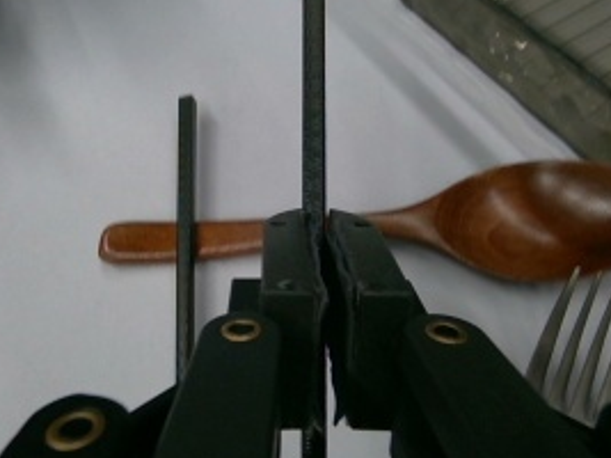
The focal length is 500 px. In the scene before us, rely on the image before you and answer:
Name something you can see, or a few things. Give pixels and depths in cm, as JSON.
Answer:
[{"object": "metal fork", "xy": [564, 374], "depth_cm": 15.0}]

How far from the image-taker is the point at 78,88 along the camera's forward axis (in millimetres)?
224

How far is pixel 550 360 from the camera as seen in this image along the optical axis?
6.00 inches

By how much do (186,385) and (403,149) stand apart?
149 millimetres

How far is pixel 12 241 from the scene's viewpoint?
191 millimetres

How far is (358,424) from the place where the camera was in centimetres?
7.7

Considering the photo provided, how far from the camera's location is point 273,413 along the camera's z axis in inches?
2.19

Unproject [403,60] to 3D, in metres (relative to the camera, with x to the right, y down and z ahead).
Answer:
(0.041, -0.070, 0.210)

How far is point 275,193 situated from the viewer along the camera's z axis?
188 mm

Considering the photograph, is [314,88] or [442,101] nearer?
[314,88]

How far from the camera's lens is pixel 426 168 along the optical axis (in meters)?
0.19

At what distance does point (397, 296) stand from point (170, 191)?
0.455 ft

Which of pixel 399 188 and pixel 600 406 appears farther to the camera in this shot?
pixel 399 188

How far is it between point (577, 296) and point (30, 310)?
186 millimetres

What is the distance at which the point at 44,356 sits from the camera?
16.9 cm

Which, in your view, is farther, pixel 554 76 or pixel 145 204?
pixel 145 204

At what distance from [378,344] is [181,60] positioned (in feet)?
0.62

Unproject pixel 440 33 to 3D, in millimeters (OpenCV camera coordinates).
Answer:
(56, -82, 211)
